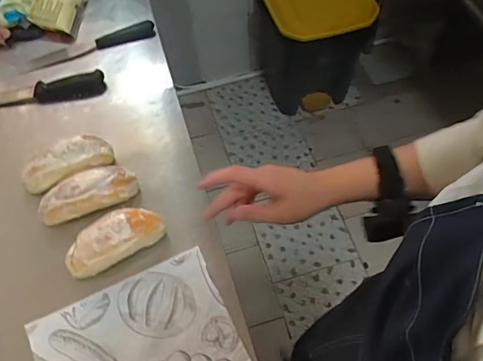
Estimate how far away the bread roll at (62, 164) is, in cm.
72.7
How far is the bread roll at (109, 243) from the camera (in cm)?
65.1
